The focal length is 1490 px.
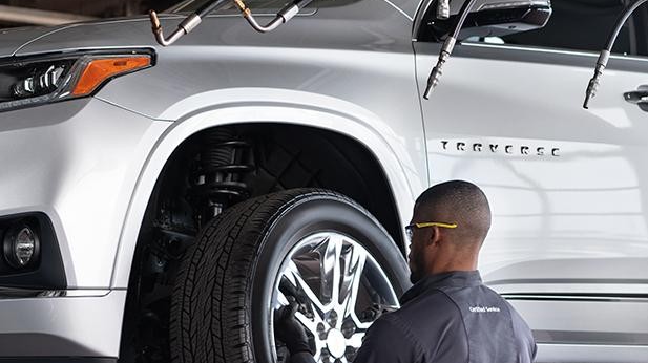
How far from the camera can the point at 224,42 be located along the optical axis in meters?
3.25

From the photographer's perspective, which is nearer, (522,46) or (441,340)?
(441,340)

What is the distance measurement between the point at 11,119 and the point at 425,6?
1.13 meters

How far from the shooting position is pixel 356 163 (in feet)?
11.5

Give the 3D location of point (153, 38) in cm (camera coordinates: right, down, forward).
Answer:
(-36, -30, 315)

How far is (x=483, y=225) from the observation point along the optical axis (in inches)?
126

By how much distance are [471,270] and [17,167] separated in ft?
3.23

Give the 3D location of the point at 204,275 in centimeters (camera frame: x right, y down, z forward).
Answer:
(-25, 19, 306)

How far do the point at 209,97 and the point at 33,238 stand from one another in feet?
1.56

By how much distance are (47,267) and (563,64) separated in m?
1.52

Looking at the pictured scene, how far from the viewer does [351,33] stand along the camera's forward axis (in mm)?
3469

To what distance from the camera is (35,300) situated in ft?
9.72

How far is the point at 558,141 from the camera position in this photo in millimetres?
3740

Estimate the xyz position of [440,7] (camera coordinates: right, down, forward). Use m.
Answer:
(0.24, -0.35, 3.03)

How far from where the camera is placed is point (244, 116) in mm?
3199

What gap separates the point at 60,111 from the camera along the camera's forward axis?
2988 millimetres

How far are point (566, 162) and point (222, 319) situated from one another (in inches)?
45.2

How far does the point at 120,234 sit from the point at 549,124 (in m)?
1.23

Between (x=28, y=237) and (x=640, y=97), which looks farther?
(x=640, y=97)

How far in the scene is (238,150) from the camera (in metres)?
3.39
